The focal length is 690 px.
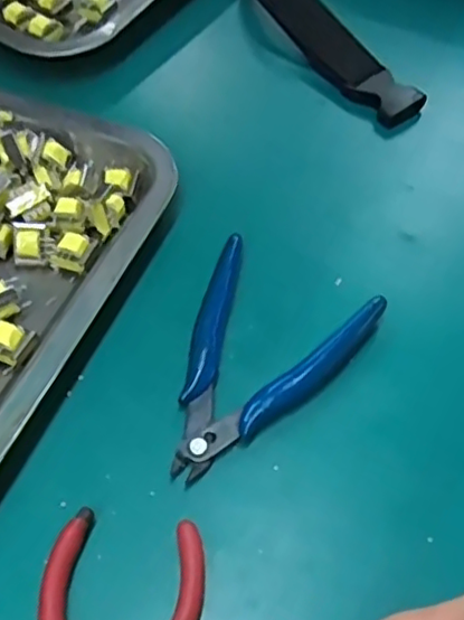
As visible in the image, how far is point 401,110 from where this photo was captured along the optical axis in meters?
0.401

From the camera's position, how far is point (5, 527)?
26.4 cm

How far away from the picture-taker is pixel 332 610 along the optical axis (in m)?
0.249

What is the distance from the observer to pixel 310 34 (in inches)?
16.89

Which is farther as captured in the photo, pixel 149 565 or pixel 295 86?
pixel 295 86

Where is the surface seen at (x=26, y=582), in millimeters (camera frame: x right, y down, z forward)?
(-77, 102, 251)

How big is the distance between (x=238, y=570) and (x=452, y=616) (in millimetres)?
86

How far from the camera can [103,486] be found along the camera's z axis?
0.901 ft

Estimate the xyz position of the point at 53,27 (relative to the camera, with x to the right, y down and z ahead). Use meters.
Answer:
(-0.107, -0.169, 0.434)

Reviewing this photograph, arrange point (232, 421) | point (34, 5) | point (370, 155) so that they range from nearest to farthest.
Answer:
point (232, 421), point (370, 155), point (34, 5)

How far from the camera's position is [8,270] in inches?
13.45

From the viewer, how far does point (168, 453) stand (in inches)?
11.00

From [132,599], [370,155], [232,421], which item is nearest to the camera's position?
[132,599]

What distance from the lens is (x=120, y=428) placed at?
288 millimetres

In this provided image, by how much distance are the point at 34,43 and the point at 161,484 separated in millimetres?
275

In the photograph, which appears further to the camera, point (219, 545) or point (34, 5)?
point (34, 5)

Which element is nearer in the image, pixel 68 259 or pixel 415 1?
pixel 68 259

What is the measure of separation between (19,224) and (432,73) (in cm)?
26.9

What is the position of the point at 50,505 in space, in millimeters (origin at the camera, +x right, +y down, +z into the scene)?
(-72, 78, 271)

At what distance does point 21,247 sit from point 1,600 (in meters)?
0.159

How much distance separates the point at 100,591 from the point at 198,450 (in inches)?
2.58

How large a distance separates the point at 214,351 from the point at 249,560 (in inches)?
3.77

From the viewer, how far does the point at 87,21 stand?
1.490 ft
